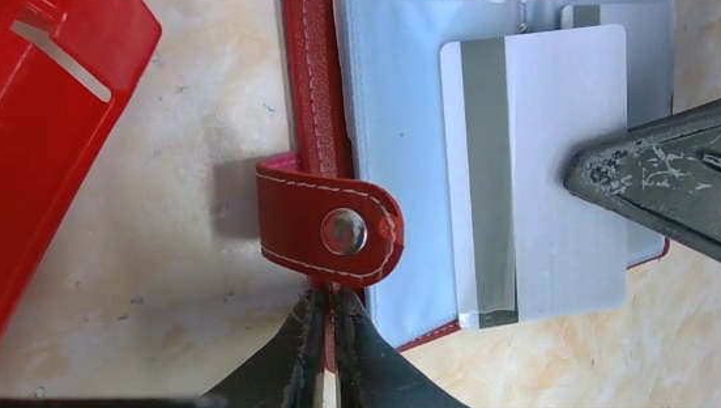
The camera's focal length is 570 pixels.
Q1. camera to the spot at pixel column 617, row 30 distance pls
A1. 6.7 inches

Q2. The spot at pixel column 418, row 327 — depth?
A2. 6.3 inches

Q3. Does the gap between the lens and the spot at pixel column 480, row 203 exceed 10 inches? Yes or no?
A3. No

Q4. Could you tell me how far apart the spot at pixel column 71, row 253 and the spot at pixel column 418, row 327 really are?
A4. 3.6 inches

Q5. what depth is the spot at pixel column 71, row 253 at
A5. 4.7 inches

Q6. depth of the spot at pixel column 583, row 347
A6. 8.7 inches

Q7. Is the spot at pixel column 301, row 300 less than 3 inches out from the lens? Yes or no?
A7. No

